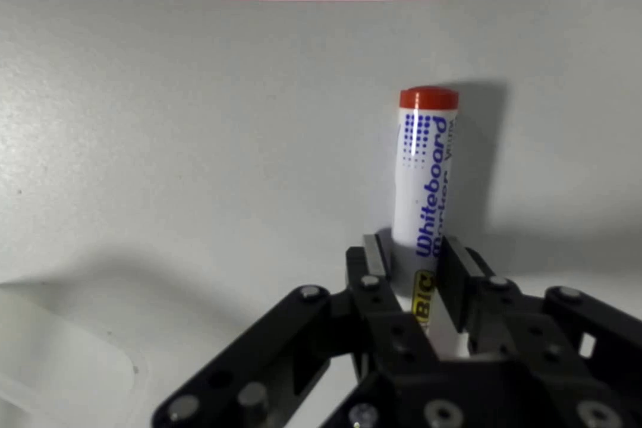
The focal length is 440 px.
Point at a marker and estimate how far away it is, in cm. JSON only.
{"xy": [426, 101], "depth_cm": 14.9}
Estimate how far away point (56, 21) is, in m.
0.167
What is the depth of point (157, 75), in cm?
17.1
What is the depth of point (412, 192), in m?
0.158
